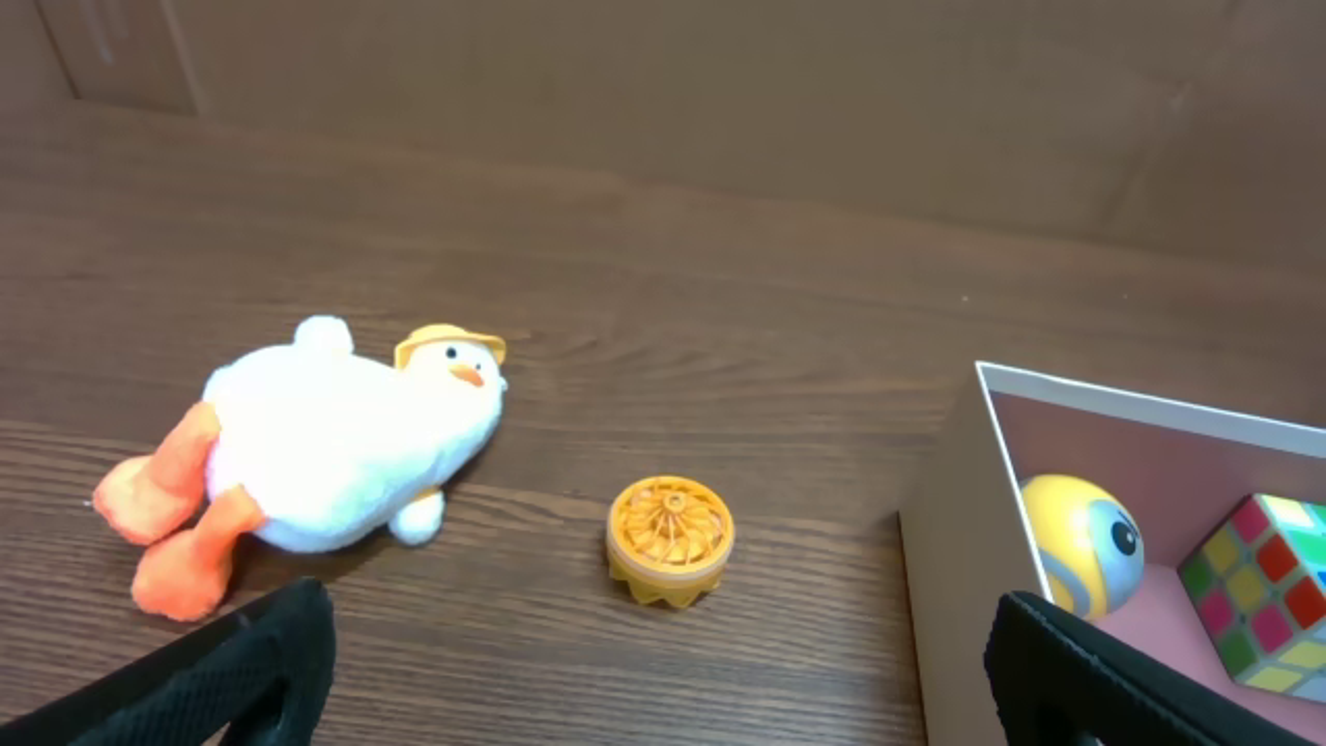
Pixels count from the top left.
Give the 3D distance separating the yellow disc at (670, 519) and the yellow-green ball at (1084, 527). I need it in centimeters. approximately 15.9 cm
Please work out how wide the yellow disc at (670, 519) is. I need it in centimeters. approximately 5.0 cm
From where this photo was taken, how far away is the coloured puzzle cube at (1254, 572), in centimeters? approximately 27.0 cm
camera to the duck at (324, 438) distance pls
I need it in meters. approximately 0.236 m
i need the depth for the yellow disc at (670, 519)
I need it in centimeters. approximately 27.5 cm
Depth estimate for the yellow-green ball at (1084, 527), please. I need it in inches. approximately 10.0 in
